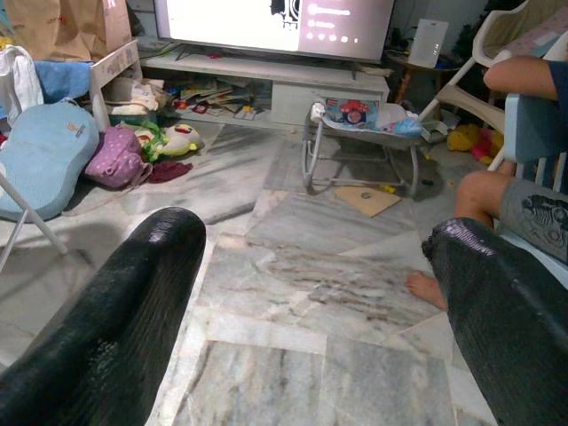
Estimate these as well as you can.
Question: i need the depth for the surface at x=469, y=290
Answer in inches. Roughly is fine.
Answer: 3 inches, roughly.

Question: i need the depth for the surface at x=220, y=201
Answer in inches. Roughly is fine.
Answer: 53 inches, roughly.

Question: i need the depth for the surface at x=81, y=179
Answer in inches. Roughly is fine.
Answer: 55 inches, roughly.

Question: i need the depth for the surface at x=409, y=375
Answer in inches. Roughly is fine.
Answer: 34 inches, roughly.

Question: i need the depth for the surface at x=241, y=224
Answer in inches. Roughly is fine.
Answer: 50 inches, roughly.

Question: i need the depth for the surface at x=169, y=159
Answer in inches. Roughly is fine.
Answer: 61 inches, roughly.

